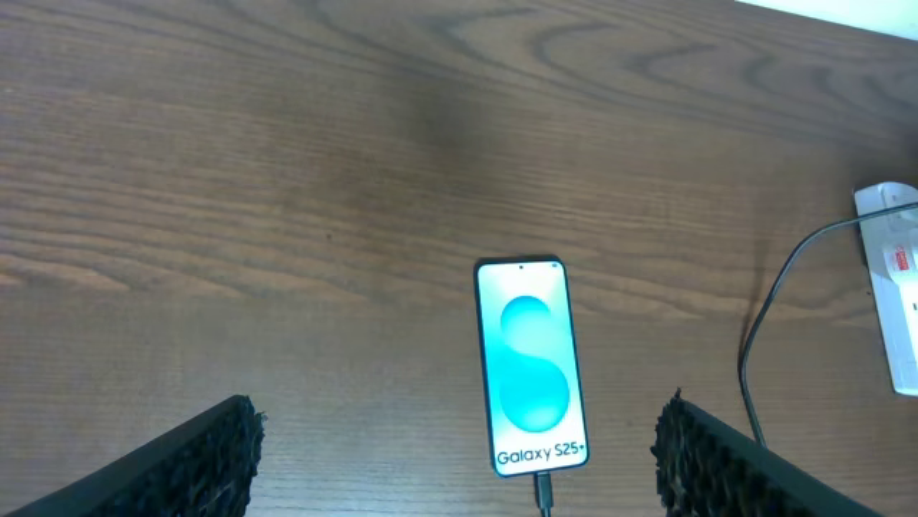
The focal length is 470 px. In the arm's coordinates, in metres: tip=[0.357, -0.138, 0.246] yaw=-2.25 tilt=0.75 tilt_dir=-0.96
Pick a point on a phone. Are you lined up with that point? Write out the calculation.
Phone: at (531, 371)
Spot straight below the gripper: (372, 393)
Gap right in the image ≈ 0.117 m
Gap up in the image ≈ 0.017 m
Image right, in the arm's axes = (cos(yaw), sin(yaw)) = (cos(-2.25), sin(-2.25)) = (-0.628, -0.778)
Image up, in the arm's axes = (-sin(yaw), cos(yaw)) = (0.778, -0.628)
Move = gap right × image right + gap up × image up = 0.117 × (-0.628, -0.778) + 0.017 × (0.778, -0.628) = (-0.060, -0.102) m
Goal = tip + move = (0.357, -0.138) + (-0.060, -0.102) = (0.297, -0.240) m
Distance to move = √((-0.060)² + (-0.102)²) = 0.118 m
Lined up (within 0.02 m)? 0.118 ≥ 0.02, so no
